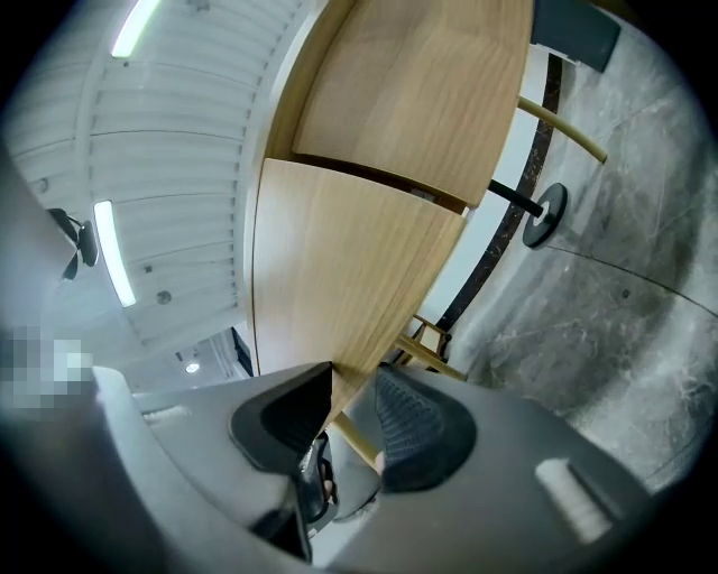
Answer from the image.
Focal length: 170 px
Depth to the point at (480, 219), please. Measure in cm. Depth: 82.9 cm.
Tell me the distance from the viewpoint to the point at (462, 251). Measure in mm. The camera is 937 mm from the point at (462, 251).
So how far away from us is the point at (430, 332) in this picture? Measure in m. It's about 1.077 m away.
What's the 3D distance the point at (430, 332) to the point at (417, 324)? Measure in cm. It's about 13.0 cm.
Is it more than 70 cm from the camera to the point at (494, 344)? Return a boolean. False
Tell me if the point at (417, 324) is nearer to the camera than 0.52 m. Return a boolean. False
